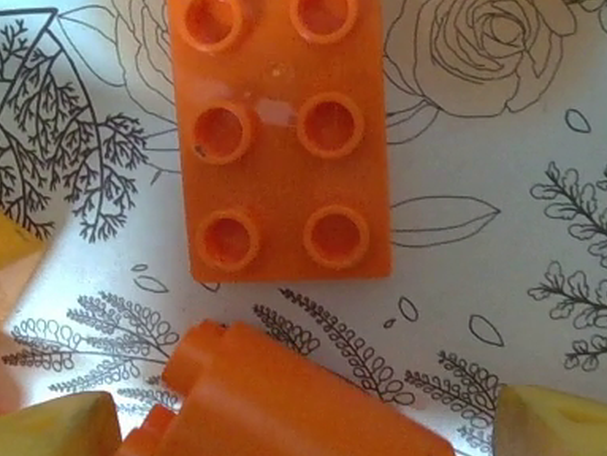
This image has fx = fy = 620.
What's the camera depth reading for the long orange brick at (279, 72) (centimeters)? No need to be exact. 9 centimetres.
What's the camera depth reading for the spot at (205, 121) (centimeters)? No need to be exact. 9 centimetres.
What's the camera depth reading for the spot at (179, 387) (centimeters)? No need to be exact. 10 centimetres.
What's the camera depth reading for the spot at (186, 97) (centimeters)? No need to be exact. 9 centimetres.
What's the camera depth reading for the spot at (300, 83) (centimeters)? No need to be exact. 9 centimetres.
